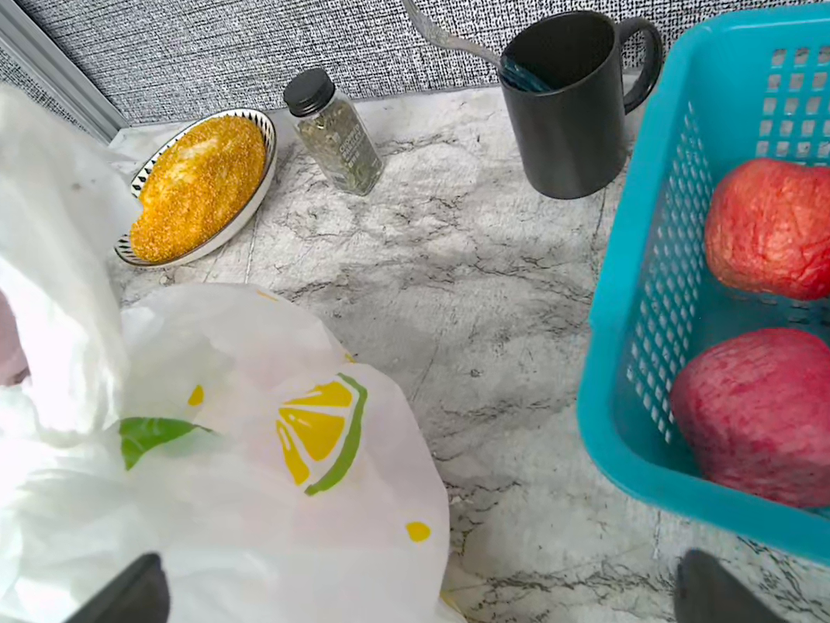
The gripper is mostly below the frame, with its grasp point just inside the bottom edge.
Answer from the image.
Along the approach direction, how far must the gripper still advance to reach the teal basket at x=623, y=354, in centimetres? 12.8
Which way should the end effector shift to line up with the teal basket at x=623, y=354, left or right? right
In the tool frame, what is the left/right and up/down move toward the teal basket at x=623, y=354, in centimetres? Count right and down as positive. 8.5, 3.6
